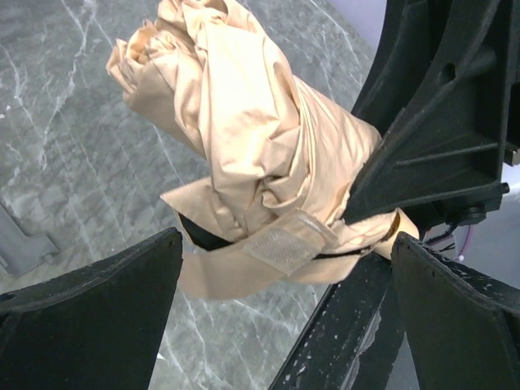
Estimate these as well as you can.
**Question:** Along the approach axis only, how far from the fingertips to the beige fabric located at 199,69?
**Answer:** About 20 mm.

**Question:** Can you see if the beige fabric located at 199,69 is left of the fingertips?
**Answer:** Yes.

